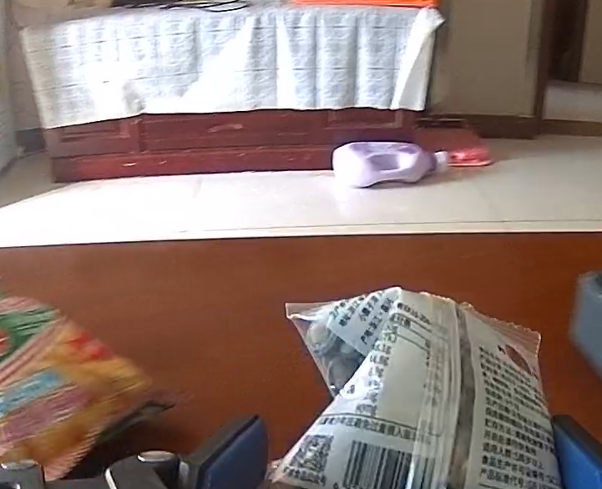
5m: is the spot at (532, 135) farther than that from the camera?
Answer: No
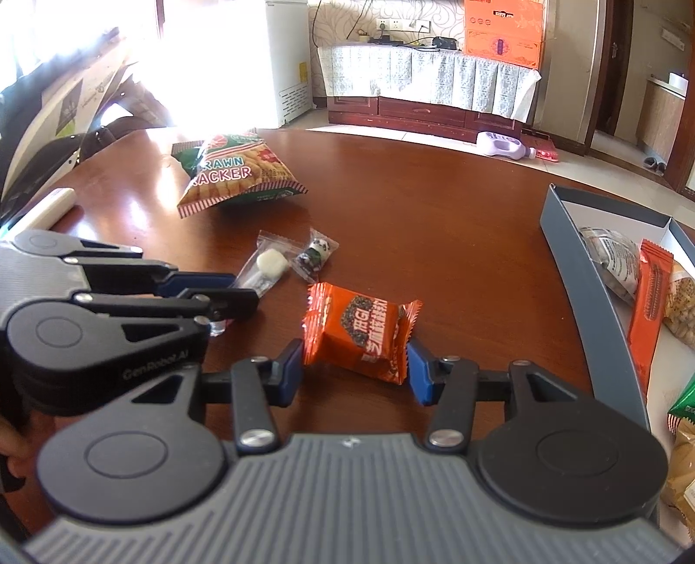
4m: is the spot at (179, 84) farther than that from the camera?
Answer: No
